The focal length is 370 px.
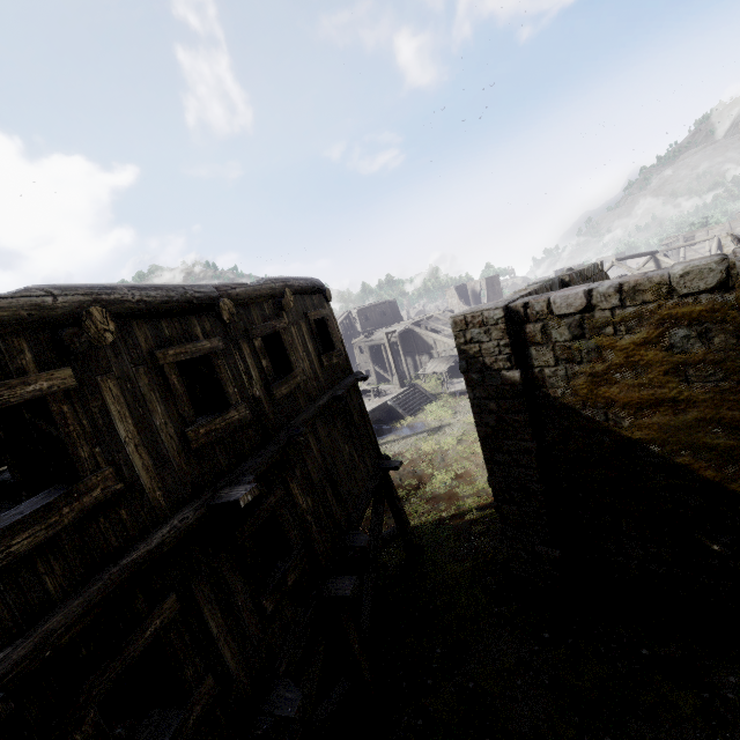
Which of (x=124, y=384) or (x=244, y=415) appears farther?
(x=244, y=415)

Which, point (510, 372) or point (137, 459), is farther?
point (510, 372)

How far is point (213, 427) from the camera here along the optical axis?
5.41 metres

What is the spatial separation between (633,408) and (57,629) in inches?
333

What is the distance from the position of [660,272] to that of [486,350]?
3.24 m

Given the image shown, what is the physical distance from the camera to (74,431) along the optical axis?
3758 mm

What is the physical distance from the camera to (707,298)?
223 inches

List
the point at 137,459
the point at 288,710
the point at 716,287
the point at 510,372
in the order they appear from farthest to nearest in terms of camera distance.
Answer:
the point at 510,372
the point at 716,287
the point at 288,710
the point at 137,459

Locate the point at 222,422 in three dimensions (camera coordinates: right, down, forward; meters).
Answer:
(-2.23, 0.80, 5.59)

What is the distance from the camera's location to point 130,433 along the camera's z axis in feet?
14.2

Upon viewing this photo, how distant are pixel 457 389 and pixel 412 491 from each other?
516 inches

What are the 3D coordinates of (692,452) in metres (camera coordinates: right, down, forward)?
(5.61, 1.44, 6.44)

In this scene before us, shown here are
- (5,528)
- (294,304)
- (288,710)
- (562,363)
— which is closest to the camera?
(5,528)

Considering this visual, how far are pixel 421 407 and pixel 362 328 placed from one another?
920 inches

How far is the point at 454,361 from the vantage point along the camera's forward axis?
3500 centimetres

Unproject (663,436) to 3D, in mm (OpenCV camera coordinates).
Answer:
(5236, 1188, 6609)

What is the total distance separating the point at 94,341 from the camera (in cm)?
418

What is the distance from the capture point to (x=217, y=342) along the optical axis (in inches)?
235

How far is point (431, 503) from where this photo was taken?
647 inches

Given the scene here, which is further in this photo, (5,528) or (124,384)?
(124,384)

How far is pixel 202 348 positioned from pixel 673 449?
8.16 m

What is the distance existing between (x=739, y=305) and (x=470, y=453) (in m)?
15.3

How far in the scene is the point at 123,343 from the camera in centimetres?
455
